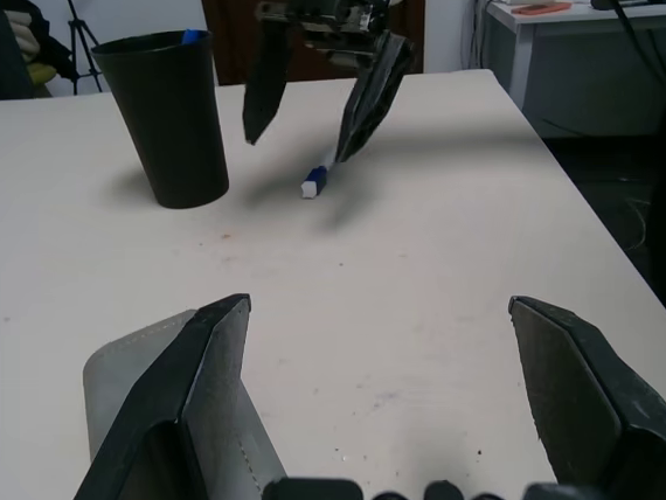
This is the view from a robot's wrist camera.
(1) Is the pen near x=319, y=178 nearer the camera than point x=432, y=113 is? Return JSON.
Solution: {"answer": true}
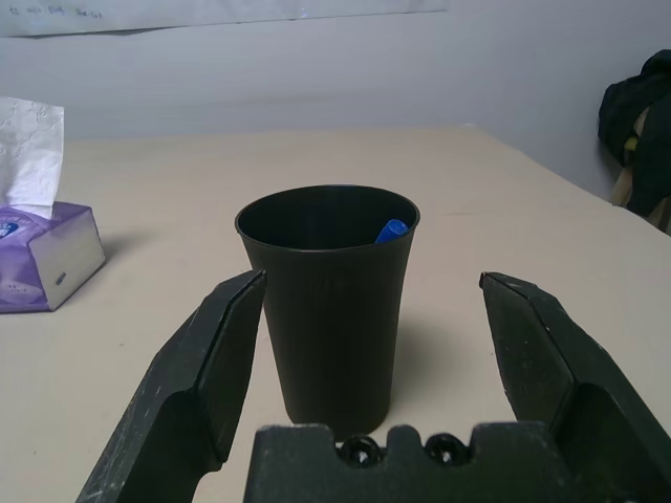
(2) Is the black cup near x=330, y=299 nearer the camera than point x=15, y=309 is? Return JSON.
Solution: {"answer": true}
